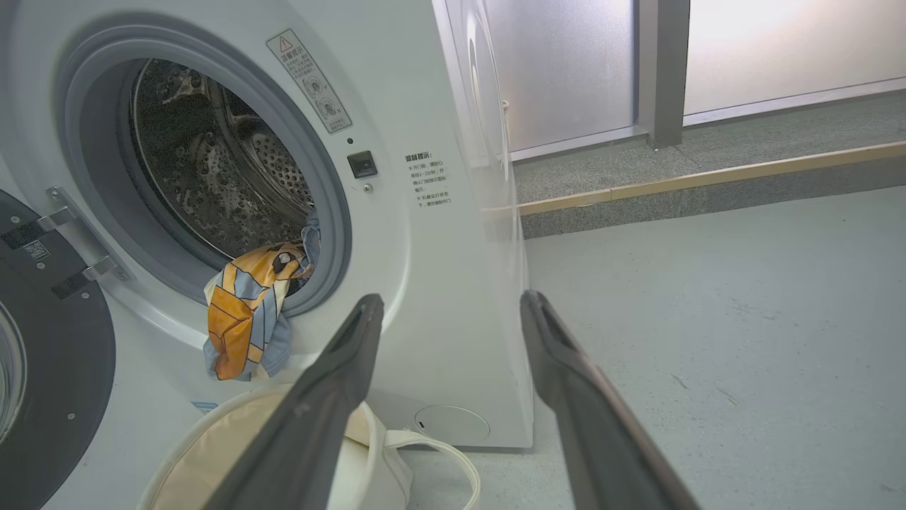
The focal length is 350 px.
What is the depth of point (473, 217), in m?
0.31
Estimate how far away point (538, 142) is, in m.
1.26
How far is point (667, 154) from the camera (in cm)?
103.2
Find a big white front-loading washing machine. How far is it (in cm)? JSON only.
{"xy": [209, 117], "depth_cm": 58.2}
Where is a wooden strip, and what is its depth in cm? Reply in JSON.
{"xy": [589, 195], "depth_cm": 96.2}
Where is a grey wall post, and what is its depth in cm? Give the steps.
Position in the image: (659, 108)
Opposite edges: (637, 74), (685, 74)
Apparent size = 685 - 637 = 48 px
True size ~ 14.1 cm
Depth = focal length * true size / apparent size = 350 * 14.1 / 48 = 102.8 cm
